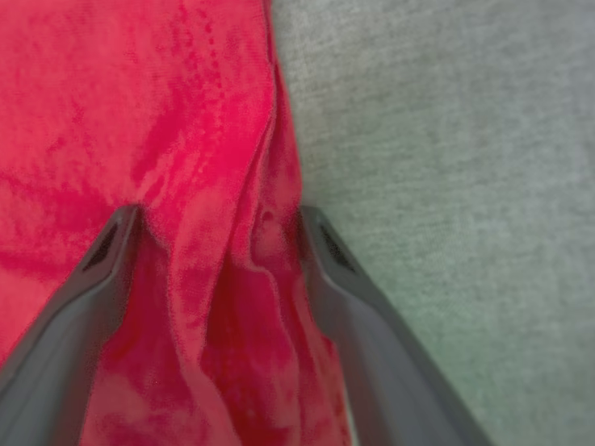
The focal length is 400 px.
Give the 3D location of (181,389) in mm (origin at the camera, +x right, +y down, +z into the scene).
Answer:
(-30, 44, 103)

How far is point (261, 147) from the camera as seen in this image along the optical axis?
0.09 meters

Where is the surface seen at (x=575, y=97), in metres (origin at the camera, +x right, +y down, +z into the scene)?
(0.059, -0.027, 0.096)

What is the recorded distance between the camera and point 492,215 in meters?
0.10

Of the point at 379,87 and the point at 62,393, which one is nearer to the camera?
the point at 62,393

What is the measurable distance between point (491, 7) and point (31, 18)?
106mm

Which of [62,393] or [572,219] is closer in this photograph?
[62,393]

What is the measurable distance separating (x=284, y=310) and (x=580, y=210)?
70 millimetres

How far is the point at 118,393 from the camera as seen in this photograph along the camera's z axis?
0.324 feet

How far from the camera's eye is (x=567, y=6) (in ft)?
0.30

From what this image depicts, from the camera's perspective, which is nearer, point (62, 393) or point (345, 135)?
point (62, 393)

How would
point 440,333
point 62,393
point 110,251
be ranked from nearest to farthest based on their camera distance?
1. point 62,393
2. point 110,251
3. point 440,333

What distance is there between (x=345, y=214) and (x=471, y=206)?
2.8cm

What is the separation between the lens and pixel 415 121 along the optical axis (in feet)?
0.31

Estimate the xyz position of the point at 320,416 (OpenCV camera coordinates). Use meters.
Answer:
(0.005, 0.050, 0.108)

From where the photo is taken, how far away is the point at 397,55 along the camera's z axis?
9.3 cm

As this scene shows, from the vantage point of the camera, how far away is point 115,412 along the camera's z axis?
10.0cm

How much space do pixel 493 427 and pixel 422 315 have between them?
3.4cm

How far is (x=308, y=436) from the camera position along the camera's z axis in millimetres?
109

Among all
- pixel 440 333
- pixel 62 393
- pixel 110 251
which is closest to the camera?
pixel 62 393

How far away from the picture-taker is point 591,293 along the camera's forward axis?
10.4cm

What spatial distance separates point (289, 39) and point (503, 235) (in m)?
0.07

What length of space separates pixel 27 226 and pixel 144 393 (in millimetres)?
55
